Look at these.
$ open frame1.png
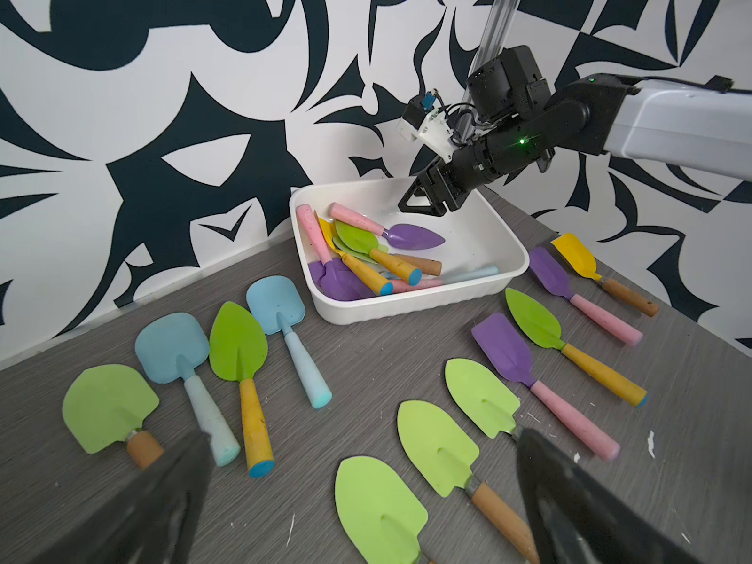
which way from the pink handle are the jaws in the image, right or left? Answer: Left
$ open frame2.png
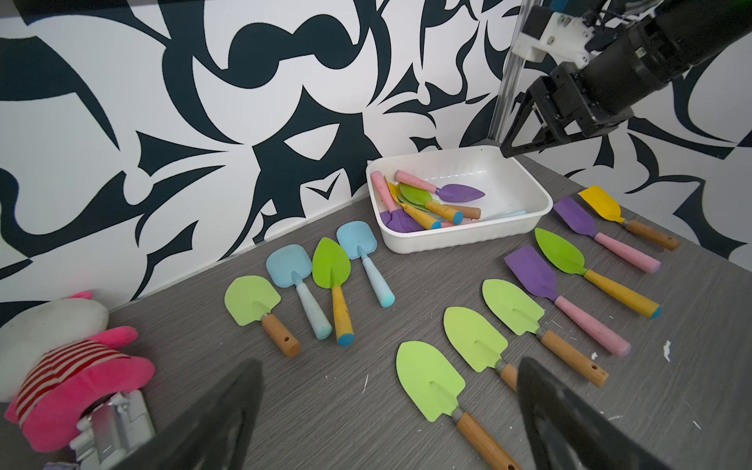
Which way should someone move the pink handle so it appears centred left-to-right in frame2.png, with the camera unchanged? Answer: Left
